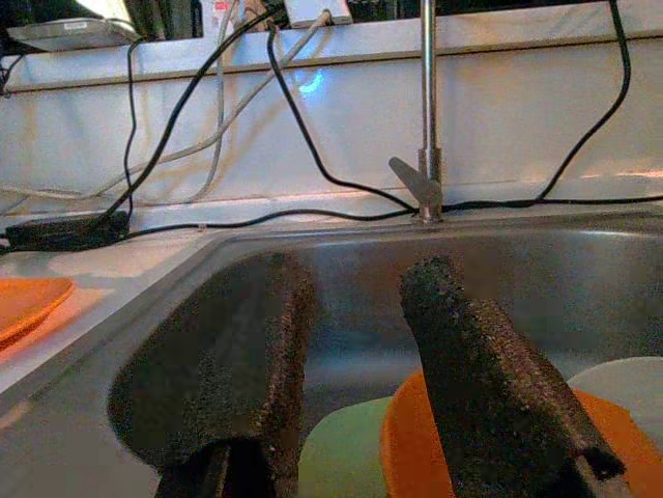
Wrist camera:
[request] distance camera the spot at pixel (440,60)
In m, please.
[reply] Approximately 0.51m.
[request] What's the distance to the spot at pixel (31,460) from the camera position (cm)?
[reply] Approximately 15cm.
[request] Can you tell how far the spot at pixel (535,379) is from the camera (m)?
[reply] Approximately 0.06m.
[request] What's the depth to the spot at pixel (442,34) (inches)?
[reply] Approximately 19in.
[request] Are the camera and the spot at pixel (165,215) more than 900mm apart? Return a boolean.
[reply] False
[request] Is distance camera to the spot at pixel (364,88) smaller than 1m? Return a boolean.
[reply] True
